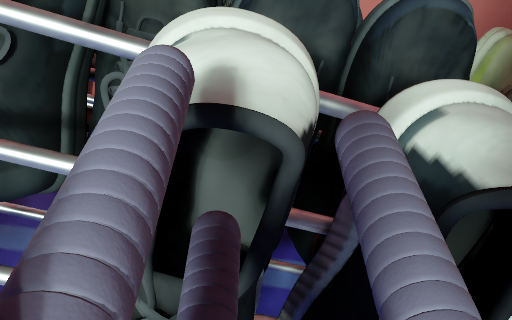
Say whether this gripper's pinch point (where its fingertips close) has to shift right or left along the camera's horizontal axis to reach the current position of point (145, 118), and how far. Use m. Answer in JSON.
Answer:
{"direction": "left", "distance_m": 0.019}

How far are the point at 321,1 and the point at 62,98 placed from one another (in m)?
0.229

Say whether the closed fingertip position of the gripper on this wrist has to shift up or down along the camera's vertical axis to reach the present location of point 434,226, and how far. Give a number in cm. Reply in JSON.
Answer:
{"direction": "down", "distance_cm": 1.9}

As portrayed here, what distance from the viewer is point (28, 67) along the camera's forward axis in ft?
1.092

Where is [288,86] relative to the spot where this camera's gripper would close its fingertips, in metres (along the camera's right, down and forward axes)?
(0.016, -0.025, 0.043)

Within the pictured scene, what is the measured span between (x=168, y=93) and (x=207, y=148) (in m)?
0.133

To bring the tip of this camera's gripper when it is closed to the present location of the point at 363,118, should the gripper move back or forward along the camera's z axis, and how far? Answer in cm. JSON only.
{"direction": "back", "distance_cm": 1.8}

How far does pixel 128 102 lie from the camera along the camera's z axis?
0.293 feet

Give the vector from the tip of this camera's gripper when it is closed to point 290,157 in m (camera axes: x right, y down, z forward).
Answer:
(0.015, 0.005, 0.027)

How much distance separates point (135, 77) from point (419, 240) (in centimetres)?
6.9

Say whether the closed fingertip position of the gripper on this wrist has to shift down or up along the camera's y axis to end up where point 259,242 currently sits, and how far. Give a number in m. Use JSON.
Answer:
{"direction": "down", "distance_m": 0.042}

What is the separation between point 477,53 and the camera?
552 millimetres

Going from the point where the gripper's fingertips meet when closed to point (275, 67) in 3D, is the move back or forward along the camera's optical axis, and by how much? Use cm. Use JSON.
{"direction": "forward", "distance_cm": 4.4}

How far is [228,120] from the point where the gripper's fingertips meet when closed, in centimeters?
1.5

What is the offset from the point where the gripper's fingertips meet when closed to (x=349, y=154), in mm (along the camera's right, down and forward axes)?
(27, 4, -25)

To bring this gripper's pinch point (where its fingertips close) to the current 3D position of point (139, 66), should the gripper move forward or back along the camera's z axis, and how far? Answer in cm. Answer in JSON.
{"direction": "back", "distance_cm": 3.6}

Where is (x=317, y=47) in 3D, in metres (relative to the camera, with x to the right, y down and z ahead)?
(0.052, -0.096, 0.379)

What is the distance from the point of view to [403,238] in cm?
8.6

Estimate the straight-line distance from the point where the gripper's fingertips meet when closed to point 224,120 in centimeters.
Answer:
1.6

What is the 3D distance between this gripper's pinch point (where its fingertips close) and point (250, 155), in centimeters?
9.3
